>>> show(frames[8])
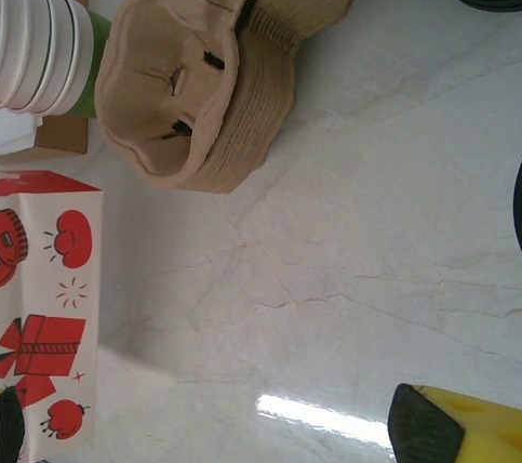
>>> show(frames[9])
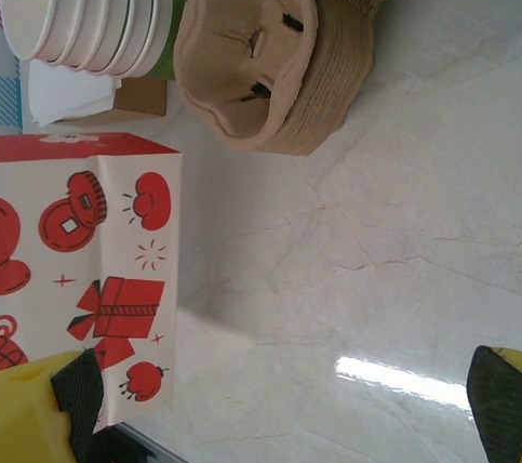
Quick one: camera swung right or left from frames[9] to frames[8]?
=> right
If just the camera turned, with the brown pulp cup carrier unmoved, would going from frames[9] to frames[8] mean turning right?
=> yes
